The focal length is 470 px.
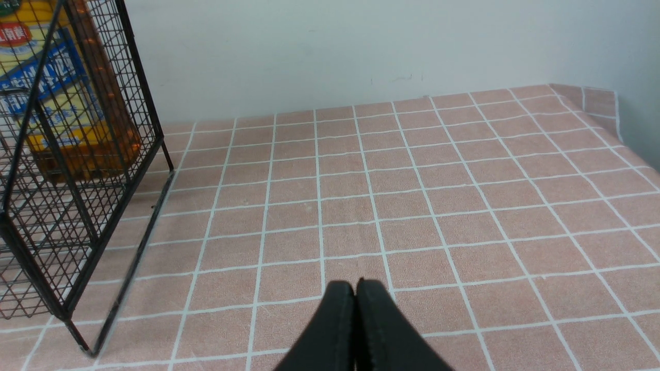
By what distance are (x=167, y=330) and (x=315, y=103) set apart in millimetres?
351

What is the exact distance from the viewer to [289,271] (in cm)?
36.6

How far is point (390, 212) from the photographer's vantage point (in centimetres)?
41.5

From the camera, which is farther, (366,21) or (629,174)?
(366,21)

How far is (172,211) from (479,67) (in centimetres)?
40.0

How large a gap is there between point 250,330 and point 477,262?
175 mm

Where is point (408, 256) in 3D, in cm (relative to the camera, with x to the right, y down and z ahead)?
(5.4, 4.9, 36.9)

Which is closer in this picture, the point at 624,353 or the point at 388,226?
the point at 624,353

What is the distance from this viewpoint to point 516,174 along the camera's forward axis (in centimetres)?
44.6

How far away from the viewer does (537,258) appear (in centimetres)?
35.5

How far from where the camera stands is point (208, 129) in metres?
0.575

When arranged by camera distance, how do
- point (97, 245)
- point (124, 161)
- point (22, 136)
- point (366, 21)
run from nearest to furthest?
1. point (22, 136)
2. point (97, 245)
3. point (124, 161)
4. point (366, 21)

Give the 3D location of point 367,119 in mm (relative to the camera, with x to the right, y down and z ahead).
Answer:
(33, -90, 562)

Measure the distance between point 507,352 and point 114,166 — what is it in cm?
33.9

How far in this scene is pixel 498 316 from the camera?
1.036ft

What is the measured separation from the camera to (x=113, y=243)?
0.411 metres

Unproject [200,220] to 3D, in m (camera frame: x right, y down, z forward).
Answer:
(-0.128, 0.024, 0.429)

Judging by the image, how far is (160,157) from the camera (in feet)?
1.718

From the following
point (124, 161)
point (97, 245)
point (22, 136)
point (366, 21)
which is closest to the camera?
point (22, 136)

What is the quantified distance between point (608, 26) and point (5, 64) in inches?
24.40

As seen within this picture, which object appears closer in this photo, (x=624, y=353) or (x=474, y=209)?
(x=624, y=353)

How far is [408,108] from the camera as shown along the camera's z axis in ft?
1.891

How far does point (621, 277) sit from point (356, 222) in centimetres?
20.3
